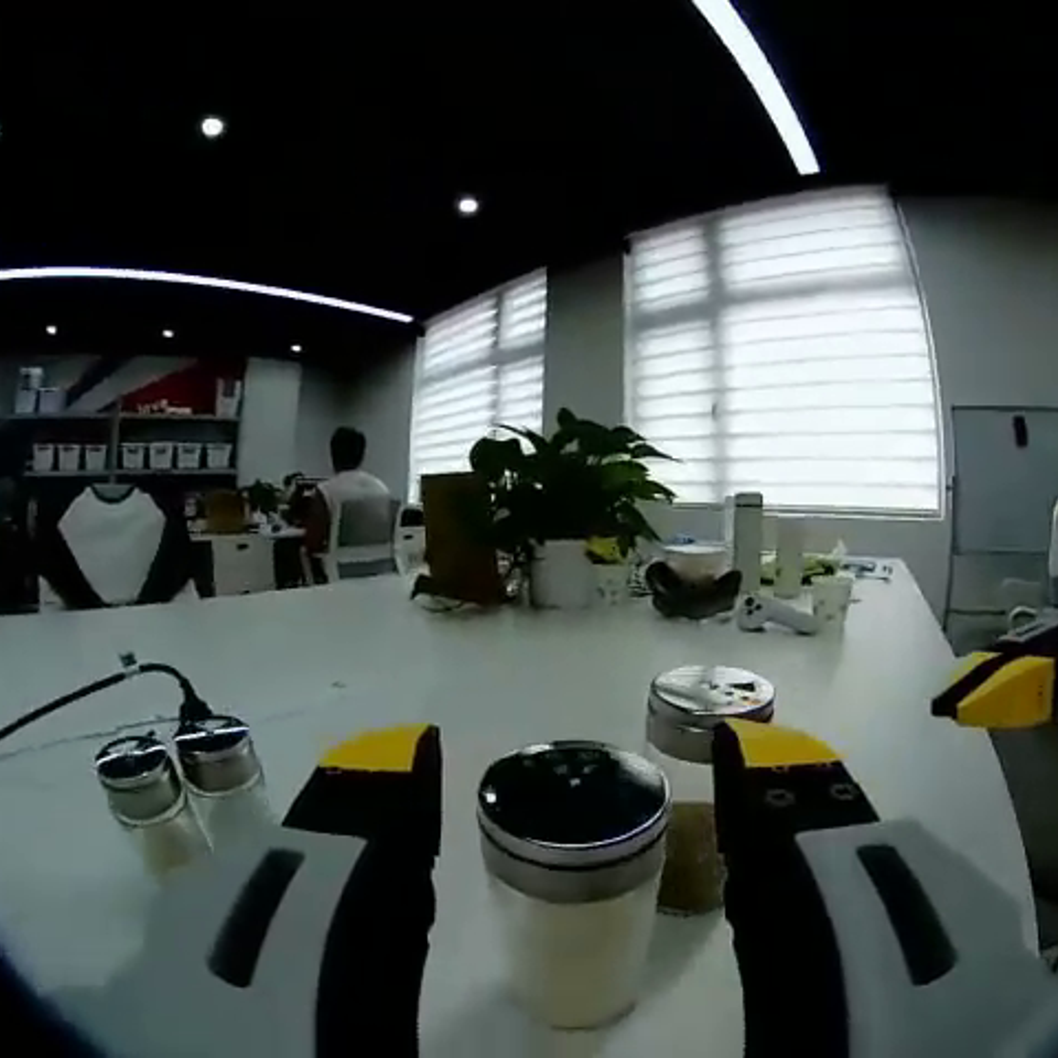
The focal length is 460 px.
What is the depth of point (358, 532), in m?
2.372
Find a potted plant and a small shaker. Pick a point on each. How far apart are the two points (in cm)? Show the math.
Potted plant: pixel (563, 490), depth ≈ 82.1 cm
Small shaker: pixel (217, 750), depth ≈ 14.1 cm
Gap in the image plane ≈ 20.6 cm
Depth gap = 82.1 - 14.1 = 68.0 cm
Straight-line distance = √(gap in the image plane² + depth gap²) = √(20.6² + 68.0²) = 71.1 cm
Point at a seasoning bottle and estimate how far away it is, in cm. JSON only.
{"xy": [695, 695], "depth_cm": 17.2}
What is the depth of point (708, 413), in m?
2.356
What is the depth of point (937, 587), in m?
1.605
